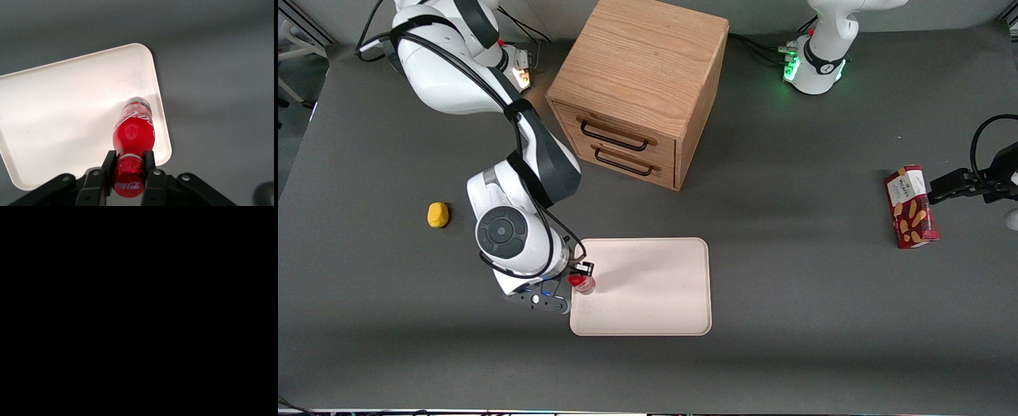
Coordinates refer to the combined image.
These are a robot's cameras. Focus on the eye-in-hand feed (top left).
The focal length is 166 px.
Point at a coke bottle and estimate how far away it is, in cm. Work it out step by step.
Location: (133, 131)
Edge pixels: (114, 147), (152, 147)
Size in pixels = 152 − 114 = 38 px
Real size ≈ 4.0 cm
Distance from the camera = focal length × real size / size in pixels = 166 × 4.0 / 38 = 17.5 cm
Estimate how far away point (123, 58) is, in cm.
33.6
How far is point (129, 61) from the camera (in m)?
0.34
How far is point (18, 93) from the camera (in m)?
0.35
